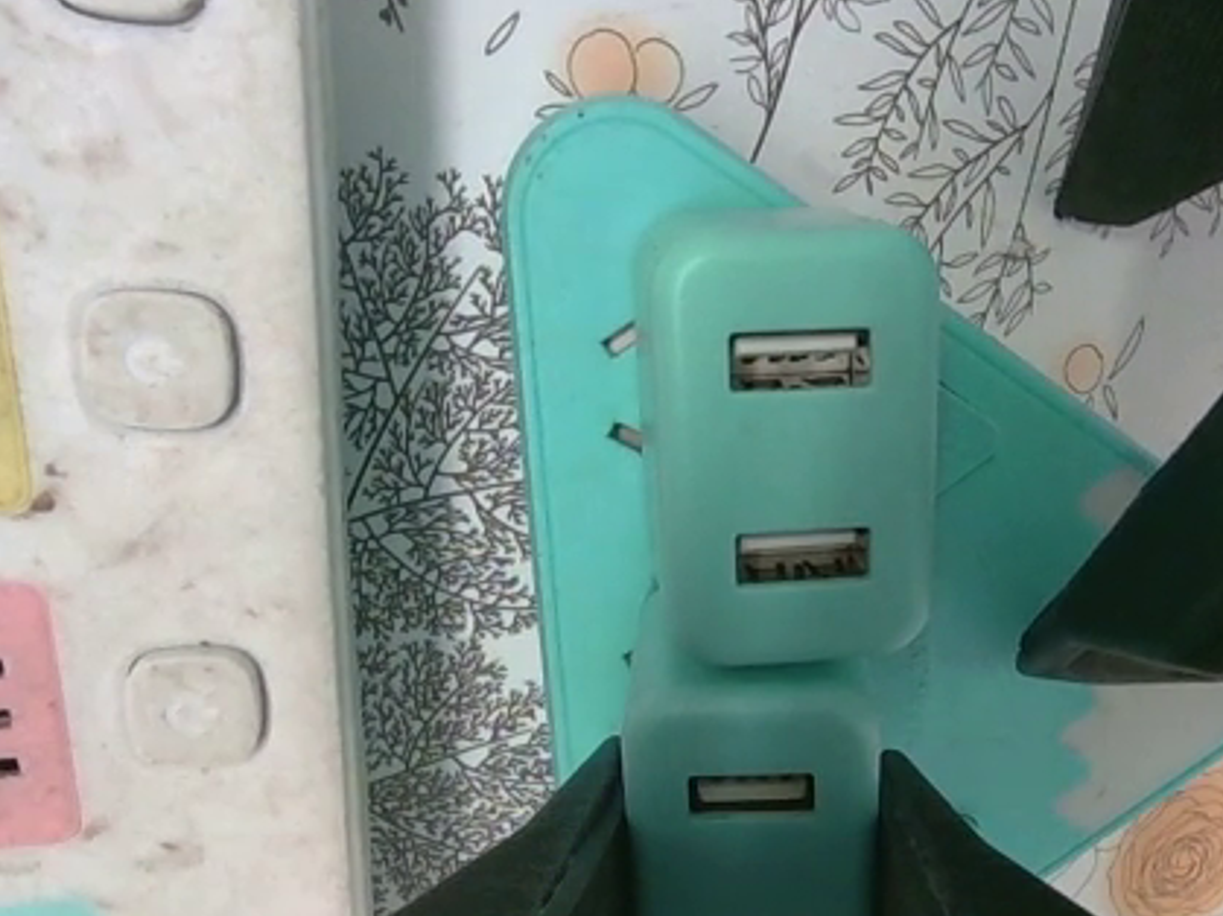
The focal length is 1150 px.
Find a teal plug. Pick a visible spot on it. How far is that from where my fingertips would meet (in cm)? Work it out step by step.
Where the fingertips would meet: pixel (756, 770), depth ≈ 14.9 cm
Teal plug: pixel (786, 322), depth ≈ 9.8 cm
Forward = object depth − fingertip depth = 9.8 − 14.9 = -5.1 cm
Right of the fingertips ≈ 0.3 cm
Down from the fingertips ≈ -4.5 cm
Straight-line distance = √(forward² + right² + down²) = √((-5.1)² + 0.3² + (-4.5)²) = 6.8 cm
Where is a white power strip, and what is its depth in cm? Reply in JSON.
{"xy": [132, 129], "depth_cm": 11.9}
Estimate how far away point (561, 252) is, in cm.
13.7
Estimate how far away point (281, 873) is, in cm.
15.1
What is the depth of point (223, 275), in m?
0.126
